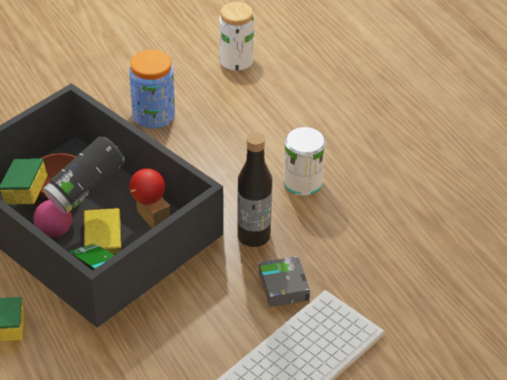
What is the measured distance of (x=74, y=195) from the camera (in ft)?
6.899

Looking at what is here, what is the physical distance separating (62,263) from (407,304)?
1.915 ft

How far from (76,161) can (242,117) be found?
1.414 feet

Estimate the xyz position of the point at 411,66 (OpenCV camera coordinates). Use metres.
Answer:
(0.328, -0.257, 2.556)

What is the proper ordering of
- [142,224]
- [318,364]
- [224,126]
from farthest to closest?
[224,126] > [142,224] > [318,364]

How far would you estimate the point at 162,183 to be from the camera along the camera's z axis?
7.078ft

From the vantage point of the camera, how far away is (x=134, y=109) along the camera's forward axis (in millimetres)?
2387

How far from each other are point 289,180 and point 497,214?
15.11 inches

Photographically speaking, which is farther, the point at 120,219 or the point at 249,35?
the point at 249,35

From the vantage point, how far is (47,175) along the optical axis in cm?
228.3

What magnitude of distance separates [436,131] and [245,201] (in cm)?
49.7

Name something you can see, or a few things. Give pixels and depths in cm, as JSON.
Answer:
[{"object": "jar", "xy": [152, 89], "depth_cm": 232.7}]

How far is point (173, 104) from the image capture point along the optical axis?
94.10 inches

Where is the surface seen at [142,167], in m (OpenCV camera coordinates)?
(-0.204, -0.041, 2.257)

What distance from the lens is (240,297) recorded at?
6.873 ft

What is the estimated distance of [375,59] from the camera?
257.0 cm

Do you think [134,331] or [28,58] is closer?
[134,331]

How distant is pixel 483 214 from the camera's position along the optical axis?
2245 millimetres
